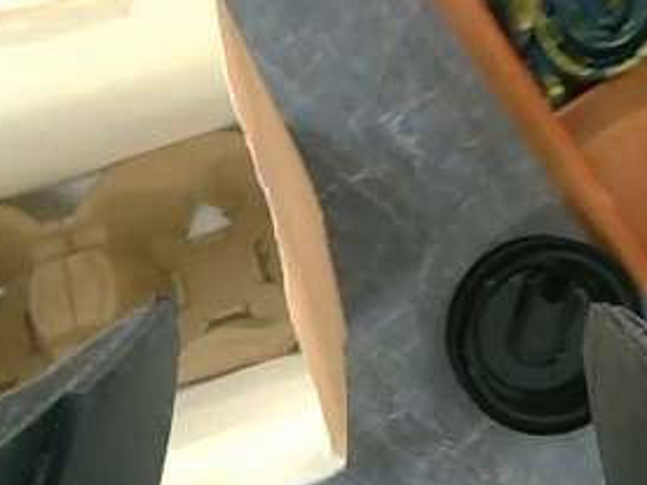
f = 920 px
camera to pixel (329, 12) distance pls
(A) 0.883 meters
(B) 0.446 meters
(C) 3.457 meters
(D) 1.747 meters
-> (B) 0.446 meters
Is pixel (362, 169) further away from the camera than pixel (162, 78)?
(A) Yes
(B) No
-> (A) Yes
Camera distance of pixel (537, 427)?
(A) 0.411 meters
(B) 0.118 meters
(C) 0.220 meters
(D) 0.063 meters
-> (A) 0.411 meters
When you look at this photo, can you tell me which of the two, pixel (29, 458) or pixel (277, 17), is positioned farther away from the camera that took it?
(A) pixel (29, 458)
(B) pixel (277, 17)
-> (B) pixel (277, 17)
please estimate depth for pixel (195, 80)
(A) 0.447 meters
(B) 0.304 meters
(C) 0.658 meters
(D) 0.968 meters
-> (B) 0.304 meters
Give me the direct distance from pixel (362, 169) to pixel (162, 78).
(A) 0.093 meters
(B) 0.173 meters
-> (B) 0.173 meters
